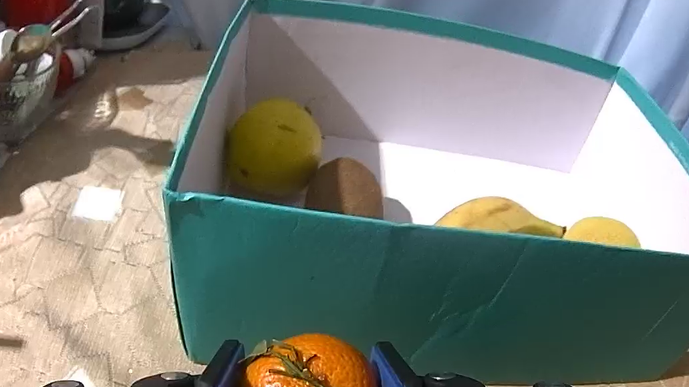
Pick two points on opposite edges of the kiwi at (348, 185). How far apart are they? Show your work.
Real size ≈ 4.3 cm
Edge pixels: (310, 180), (382, 191)
Size in the image = √((382 − 310)² + (191 − 180)²) = 73 px
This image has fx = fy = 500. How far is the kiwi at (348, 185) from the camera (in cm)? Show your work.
Distance = focal length × real size ÷ size in the image = 500 × 4.3 ÷ 73 = 29.5 cm
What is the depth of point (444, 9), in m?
0.522
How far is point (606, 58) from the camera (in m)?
0.551
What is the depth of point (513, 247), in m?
0.167
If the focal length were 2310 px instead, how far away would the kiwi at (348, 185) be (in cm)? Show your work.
Distance = focal length × real size ÷ size in the image = 2310 × 4.3 ÷ 73 = 136.1 cm
